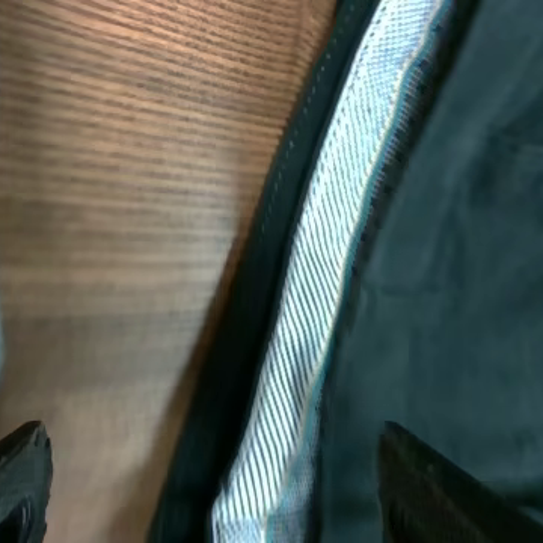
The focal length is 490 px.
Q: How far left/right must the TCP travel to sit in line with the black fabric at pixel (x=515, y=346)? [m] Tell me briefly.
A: 0.12m to the right, more or less.
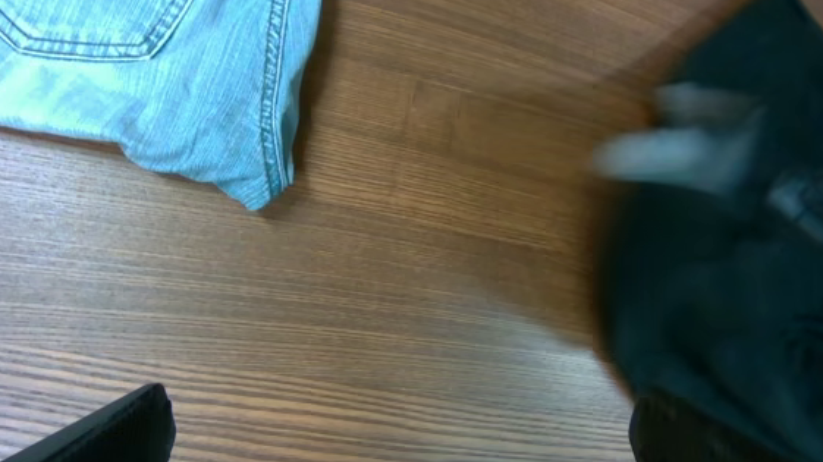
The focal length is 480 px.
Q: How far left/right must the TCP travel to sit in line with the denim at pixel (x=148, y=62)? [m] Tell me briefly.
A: 0.14m to the left, more or less.
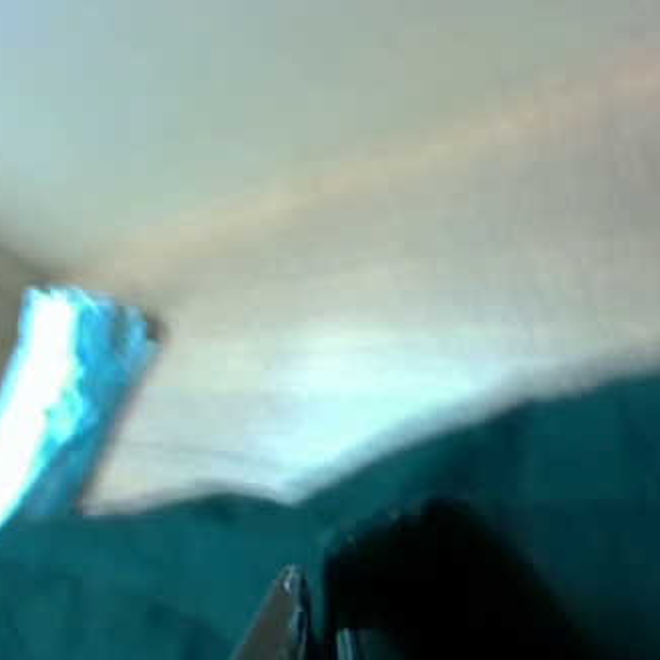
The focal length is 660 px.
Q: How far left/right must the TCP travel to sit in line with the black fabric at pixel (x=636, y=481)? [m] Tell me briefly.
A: 0.09m to the right, more or less.
